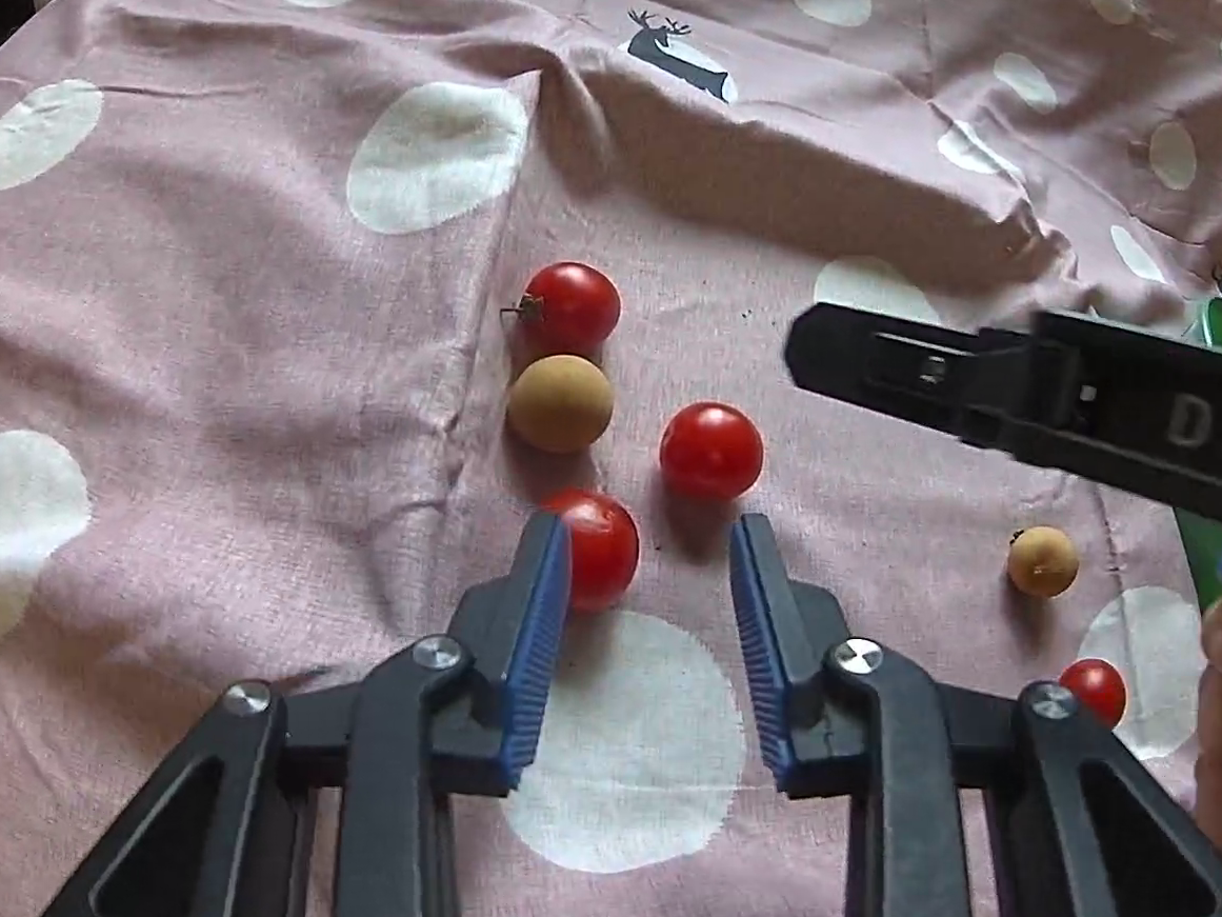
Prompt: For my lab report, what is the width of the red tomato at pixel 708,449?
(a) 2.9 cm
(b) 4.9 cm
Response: (a) 2.9 cm

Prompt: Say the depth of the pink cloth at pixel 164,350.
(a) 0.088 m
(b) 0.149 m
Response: (b) 0.149 m

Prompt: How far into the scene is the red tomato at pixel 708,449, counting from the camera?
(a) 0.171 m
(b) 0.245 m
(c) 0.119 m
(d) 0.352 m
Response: (a) 0.171 m

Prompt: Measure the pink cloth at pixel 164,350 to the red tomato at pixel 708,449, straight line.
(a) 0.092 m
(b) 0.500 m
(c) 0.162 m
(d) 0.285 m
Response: (c) 0.162 m

